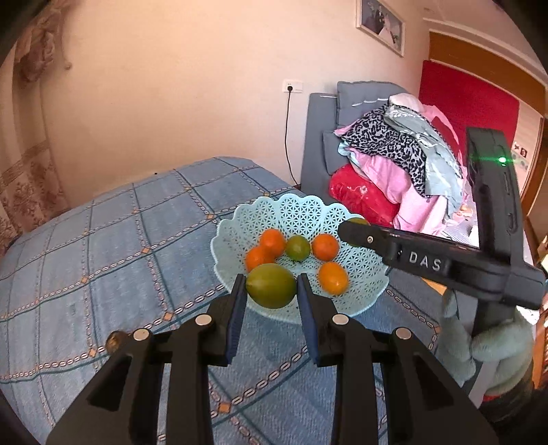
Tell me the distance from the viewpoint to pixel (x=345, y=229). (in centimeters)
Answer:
Roughly 17.3 centimeters from the viewpoint.
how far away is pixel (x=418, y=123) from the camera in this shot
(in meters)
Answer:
Close to 1.013 meters.
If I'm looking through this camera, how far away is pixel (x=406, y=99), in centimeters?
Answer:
It's 143.3 centimeters away.
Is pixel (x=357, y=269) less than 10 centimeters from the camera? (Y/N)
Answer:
N
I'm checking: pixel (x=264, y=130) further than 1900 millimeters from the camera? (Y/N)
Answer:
N
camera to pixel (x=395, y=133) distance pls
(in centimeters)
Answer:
It's about 111.1 centimeters away.
